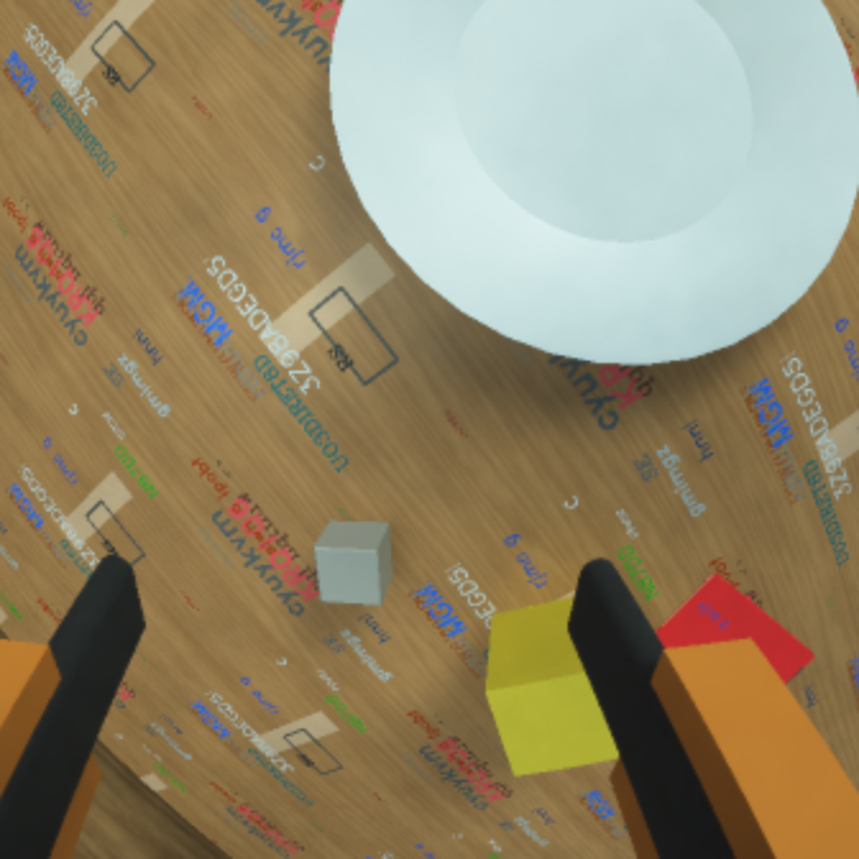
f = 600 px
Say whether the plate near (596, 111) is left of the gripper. No
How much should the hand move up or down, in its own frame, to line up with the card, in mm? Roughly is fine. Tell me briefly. Offset is 77 mm down.
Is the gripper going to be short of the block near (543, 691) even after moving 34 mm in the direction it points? Yes
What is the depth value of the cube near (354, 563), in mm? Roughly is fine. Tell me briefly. Looks like 231 mm.
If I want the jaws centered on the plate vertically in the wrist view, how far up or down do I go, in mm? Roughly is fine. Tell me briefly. Just 122 mm up.
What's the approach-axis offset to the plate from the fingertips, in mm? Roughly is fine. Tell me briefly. Around 104 mm to go.
